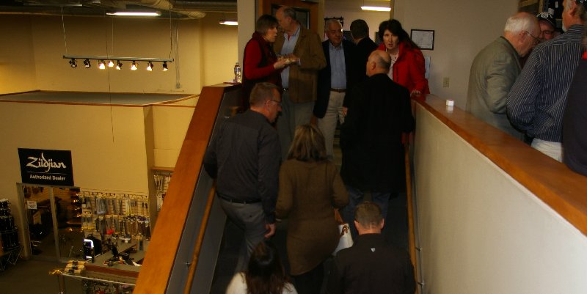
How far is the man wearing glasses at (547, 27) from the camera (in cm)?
378.3
